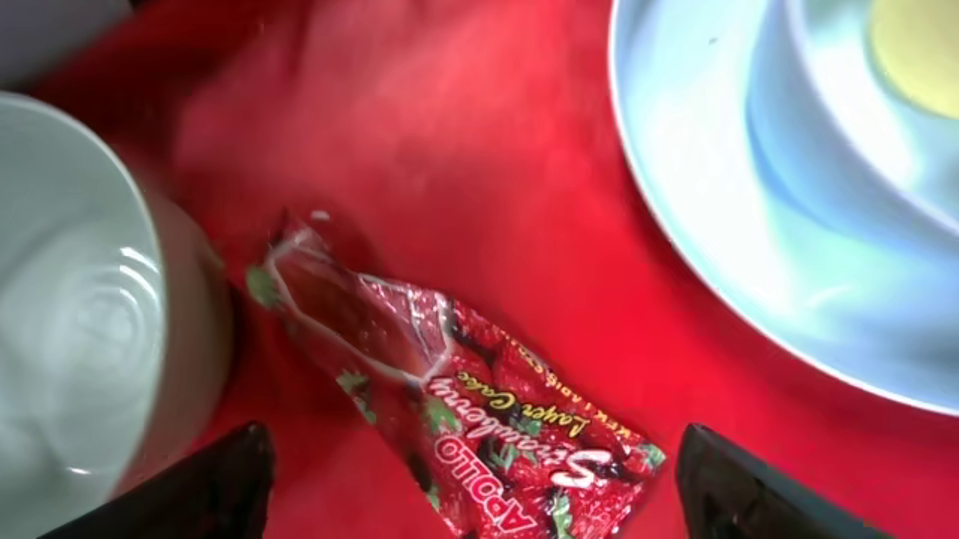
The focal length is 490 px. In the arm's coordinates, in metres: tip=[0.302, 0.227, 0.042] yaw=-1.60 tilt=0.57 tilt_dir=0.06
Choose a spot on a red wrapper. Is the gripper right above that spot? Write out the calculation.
Red wrapper: pixel (531, 469)
Where the gripper would land: (484, 410)
Gap right in the picture ≈ 0.013 m
Gap up in the picture ≈ -0.017 m
Picture right, in the arm's axes = (cos(yaw), sin(yaw)) = (cos(-1.60), sin(-1.60)) = (-0.029, -1.000)
Picture up, in the arm's axes = (-sin(yaw), cos(yaw)) = (1.000, -0.029)
Move = gap right × picture right + gap up × picture up = 0.013 × (-0.029, -1.000) + (-0.017) × (1.000, -0.029) = (-0.017, -0.013) m
New position = tip + move = (0.302, 0.227) + (-0.017, -0.013) = (0.285, 0.214) m
Distance to move = √((-0.017)² + (-0.013)²) = 0.021 m
Lined up (within 0.02 m)? 0.021 ≥ 0.02, so no
